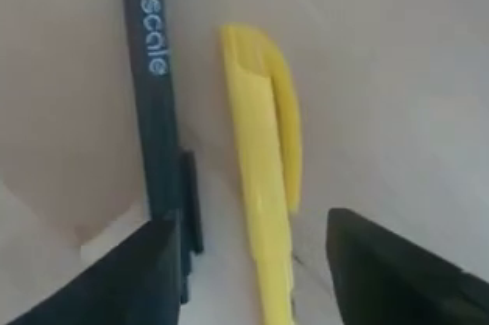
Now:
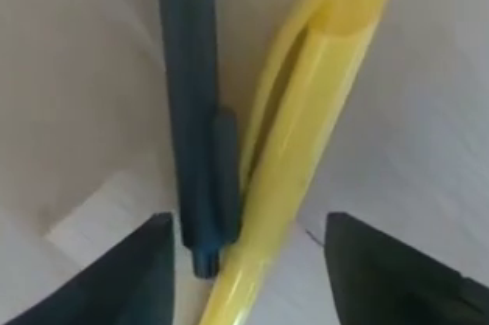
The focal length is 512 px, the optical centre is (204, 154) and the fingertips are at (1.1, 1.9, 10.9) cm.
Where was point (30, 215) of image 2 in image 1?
[70, 231]
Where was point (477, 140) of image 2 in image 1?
[410, 172]
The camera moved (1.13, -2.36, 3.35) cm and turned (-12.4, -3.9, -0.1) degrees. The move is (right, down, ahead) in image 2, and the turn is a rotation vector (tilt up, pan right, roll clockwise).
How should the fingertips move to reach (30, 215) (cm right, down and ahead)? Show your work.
In image 1: (70, 231)
Lens distortion: small
Corrected for the turn = (70, 231) rotated by (12.4, 3.9, 0.1) degrees = (108, 119)
Shift in y = 119 - 215 = -96 px
Pixels from centre = 119 - 154 = -35 px
Depth = (focal length · move down - pixels from centre · move ahead) / shift = (512 · (-2.36) - (-35) · 3.35) / (-96) = (-1208.32 - (-117.25)) / (-96) = -1091.07 / (-96) = 11.4 cm
Right of the camera = (x - centre x) · depth / focal length = (30 - 204) · 11.4 / 512 = -3.9 cm
Down from the camera = (y - centre y) · depth / focal length = (215 - 154) · 11.4 / 512 = 1.4 cm
Offset = (right, down, depth) - fingertips = (-3.9, 1.4, 11.4) - (1.1, 1.9, 10.9) = (-5.0, -0.5, 0.5) cm
Would closing now pinch that exact spot? maybe
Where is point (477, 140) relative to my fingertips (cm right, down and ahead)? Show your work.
In image 1: (410, 172)
Lens distortion: small
Corrected for the turn = (410, 172) rotated by (12.4, 3.9, 0.1) degrees = (456, 59)
Shift in y = 59 - 140 = -81 px
Pixels from centre = 59 - 154 = -95 px
Depth = (focal length · move down - pixels from centre · move ahead) / shift = (512 · (-2.36) - (-95) · 3.35) / (-81) = (-1208.32 - (-318.25)) / (-81) = -890.07 / (-81) = 11.0 cm
Right of the camera = (x - centre x) · depth / focal length = (477 - 204) · 11.0 / 512 = 5.9 cm
Down from the camera = (y - centre y) · depth / focal length = (140 - 154) · 11.0 / 512 = -0.3 cm
Offset = (right, down, depth) - fingertips = (5.9, -0.3, 11.0) - (1.1, 1.9, 10.9) = (4.8, -2.2, 0.1) cm
Would closing now pinch that exact spot? no
